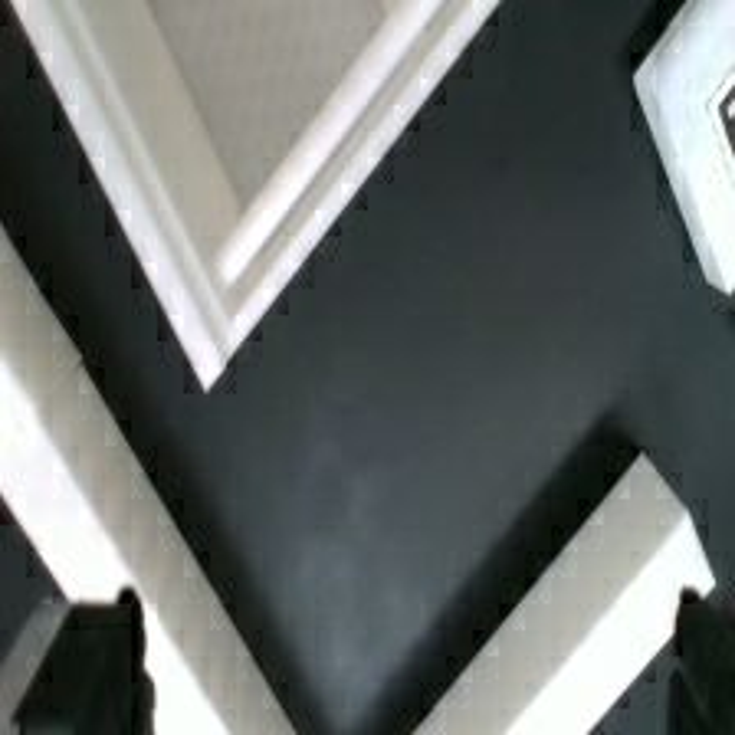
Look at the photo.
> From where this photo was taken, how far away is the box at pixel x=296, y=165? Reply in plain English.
The range from the camera to the box at pixel x=296, y=165 is 129 millimeters.
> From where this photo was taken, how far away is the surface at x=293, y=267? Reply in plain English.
The range from the camera to the surface at x=293, y=267 is 128 millimeters.
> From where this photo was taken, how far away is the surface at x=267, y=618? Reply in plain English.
The range from the camera to the surface at x=267, y=618 is 207 millimeters.
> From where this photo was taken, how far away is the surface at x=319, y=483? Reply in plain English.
The range from the camera to the surface at x=319, y=483 is 199 millimeters.
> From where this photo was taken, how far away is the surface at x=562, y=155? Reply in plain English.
The range from the camera to the surface at x=562, y=155 is 184 millimeters.
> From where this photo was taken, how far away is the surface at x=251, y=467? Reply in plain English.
The range from the camera to the surface at x=251, y=467 is 197 millimeters.
